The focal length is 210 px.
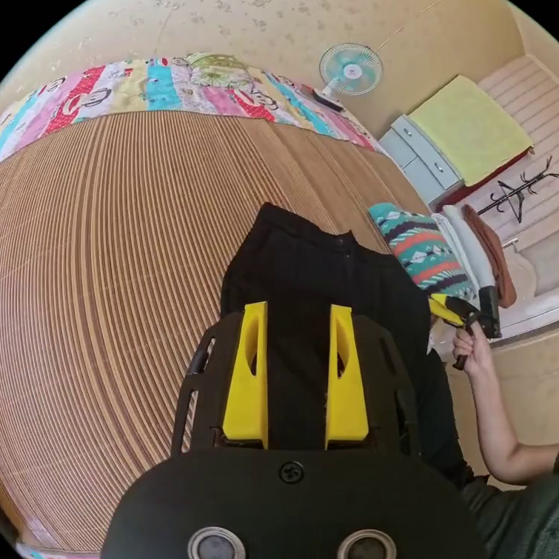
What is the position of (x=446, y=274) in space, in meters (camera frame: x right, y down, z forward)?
(0.521, -0.035, 0.532)

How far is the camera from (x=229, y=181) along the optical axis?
44.8 cm

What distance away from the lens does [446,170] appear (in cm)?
148.0

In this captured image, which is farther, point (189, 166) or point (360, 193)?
point (360, 193)

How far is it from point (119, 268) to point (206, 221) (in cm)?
17.2

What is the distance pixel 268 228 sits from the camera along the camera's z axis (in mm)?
420

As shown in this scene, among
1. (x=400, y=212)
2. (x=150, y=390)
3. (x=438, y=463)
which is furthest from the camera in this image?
(x=400, y=212)

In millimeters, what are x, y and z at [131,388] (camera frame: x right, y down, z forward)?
(-206, 136, 220)

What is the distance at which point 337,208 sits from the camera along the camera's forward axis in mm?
577

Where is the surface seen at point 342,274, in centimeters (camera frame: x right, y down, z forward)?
(13.7, -1.3, 44.8)

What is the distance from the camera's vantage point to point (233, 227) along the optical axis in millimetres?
396

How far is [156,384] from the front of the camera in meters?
0.236

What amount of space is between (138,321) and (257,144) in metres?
0.560

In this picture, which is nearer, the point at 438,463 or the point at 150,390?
the point at 150,390

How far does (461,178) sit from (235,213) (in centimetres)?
218.9

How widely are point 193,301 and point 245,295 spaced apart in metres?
0.081

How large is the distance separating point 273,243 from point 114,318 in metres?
0.301

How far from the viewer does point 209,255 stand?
350mm

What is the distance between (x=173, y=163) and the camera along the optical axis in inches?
16.06

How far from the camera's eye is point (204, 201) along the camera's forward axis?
1.293 feet

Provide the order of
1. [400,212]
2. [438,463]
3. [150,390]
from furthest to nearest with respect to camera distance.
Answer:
[400,212]
[438,463]
[150,390]

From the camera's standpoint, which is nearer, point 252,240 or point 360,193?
point 252,240

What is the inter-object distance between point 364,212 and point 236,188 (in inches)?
16.69
